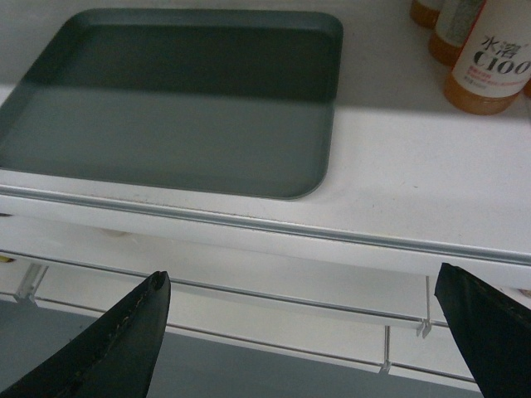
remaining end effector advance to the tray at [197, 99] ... 277 millimetres
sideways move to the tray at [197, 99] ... 91 millimetres left
